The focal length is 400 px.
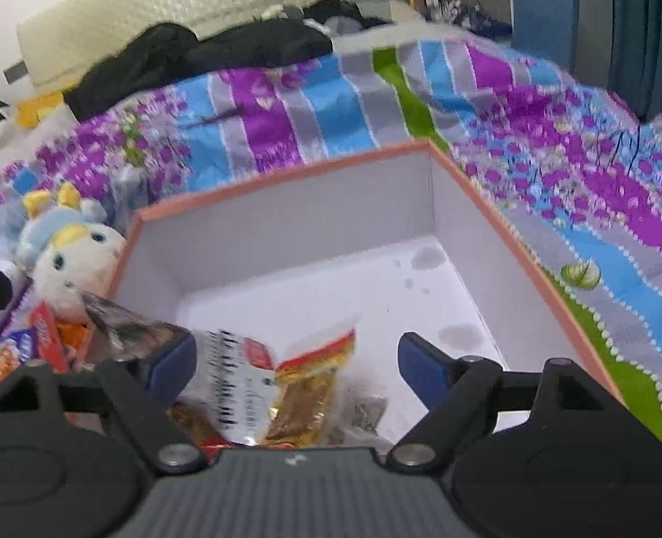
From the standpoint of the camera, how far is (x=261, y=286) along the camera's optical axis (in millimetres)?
436

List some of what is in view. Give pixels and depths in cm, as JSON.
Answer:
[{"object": "pink-rimmed white cardboard box", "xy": [516, 255], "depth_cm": 24.7}]

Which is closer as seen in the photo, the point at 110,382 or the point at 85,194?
the point at 110,382

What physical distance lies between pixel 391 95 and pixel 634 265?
45.2cm

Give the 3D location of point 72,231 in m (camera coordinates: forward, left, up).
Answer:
(0.387, 0.292, 0.039)

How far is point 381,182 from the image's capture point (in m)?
0.40

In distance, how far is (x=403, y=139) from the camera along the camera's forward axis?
62.0 cm

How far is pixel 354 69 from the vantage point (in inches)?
25.22

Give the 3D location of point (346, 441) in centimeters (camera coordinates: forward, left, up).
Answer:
(24.7, -1.1, -11.4)

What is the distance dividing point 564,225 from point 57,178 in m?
0.77

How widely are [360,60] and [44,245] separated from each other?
58.5cm

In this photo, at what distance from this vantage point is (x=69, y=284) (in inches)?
14.51

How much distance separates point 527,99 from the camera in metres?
0.57

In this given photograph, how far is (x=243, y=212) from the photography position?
1.294 ft

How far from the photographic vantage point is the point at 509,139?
0.54 meters

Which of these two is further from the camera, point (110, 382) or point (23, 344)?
point (23, 344)

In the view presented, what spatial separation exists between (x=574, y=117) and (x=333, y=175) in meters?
0.46
